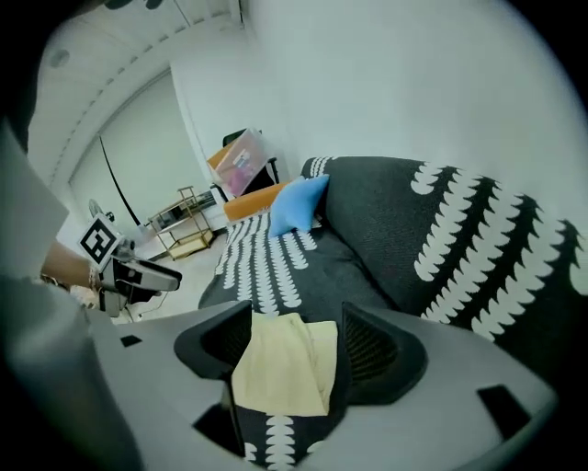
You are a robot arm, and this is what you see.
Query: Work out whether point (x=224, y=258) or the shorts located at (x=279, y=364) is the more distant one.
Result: Point (x=224, y=258) is farther.
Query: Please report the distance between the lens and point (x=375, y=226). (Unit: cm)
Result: 30.6 cm, roughly.
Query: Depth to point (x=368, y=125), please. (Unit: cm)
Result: About 29.4 cm from the camera.
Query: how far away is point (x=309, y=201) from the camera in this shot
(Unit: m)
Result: Maybe 0.524 m.
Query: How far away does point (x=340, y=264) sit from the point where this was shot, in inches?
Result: About 15.7 in from the camera.
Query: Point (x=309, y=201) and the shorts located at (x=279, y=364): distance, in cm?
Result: Around 49.3 cm.
